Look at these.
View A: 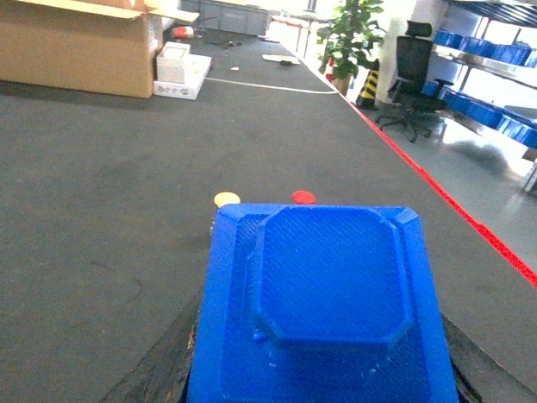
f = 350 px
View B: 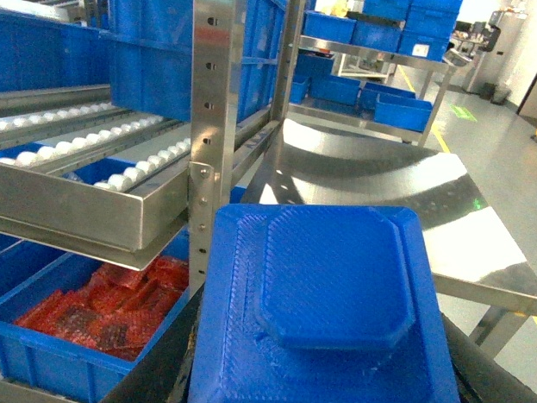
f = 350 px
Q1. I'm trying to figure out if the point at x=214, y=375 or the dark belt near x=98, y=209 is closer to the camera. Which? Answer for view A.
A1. The point at x=214, y=375

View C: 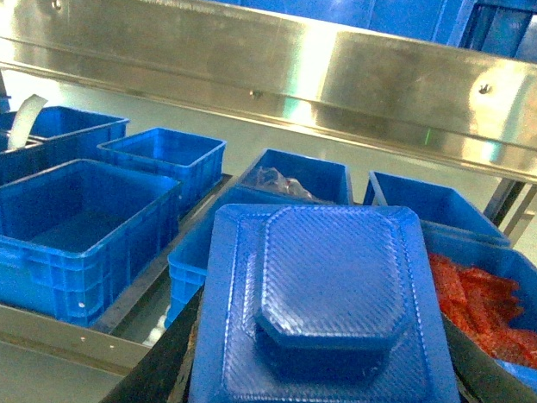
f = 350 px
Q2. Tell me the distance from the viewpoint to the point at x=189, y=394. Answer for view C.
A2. 59 mm

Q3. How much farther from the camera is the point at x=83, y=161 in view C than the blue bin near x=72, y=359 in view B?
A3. 334 mm

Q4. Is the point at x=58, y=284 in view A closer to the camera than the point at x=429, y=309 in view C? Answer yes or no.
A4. No

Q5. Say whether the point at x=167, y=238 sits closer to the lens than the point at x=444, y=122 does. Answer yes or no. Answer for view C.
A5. No

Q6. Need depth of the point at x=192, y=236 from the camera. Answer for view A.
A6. 576 mm

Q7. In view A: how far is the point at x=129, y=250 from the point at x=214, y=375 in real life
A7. 511 mm

